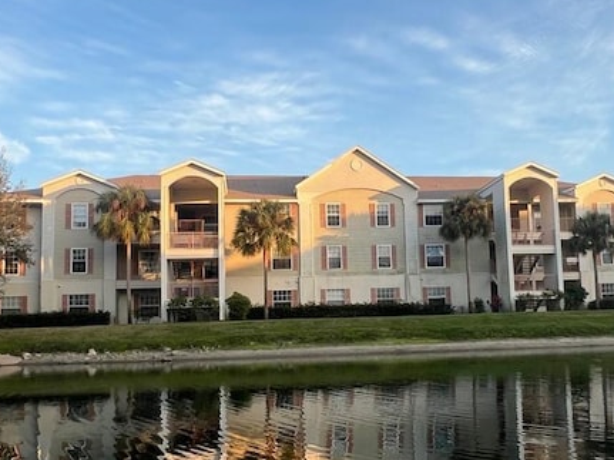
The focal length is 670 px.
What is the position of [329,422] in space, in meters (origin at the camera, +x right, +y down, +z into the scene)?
(0.51, 4.26, 14.71)

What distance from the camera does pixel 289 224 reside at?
46.7m

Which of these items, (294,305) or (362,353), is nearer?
(362,353)

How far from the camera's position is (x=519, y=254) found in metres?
49.4

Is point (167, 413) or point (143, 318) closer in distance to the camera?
point (167, 413)

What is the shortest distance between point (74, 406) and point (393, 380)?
9.90 metres

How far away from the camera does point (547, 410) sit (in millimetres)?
14982

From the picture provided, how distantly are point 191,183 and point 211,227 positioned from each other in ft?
12.5

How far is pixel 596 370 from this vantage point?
2314 cm

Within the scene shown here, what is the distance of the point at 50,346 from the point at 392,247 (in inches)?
976

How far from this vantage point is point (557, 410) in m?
15.0

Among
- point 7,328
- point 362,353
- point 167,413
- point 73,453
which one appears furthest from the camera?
point 7,328

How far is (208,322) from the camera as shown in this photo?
4265cm

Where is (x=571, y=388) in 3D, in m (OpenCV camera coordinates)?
(7.64, 4.56, 18.71)

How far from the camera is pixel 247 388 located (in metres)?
21.9

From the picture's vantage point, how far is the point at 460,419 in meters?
14.3

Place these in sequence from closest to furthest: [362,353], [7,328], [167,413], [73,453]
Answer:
[73,453] → [167,413] → [362,353] → [7,328]

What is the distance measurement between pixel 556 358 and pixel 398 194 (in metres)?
23.8

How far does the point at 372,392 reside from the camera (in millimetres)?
19472

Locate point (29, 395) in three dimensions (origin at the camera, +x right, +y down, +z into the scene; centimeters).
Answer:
(-902, 540, 2236)

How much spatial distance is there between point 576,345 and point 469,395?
66.9 feet

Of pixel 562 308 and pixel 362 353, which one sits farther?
pixel 562 308

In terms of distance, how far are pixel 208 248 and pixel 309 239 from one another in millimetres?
7455
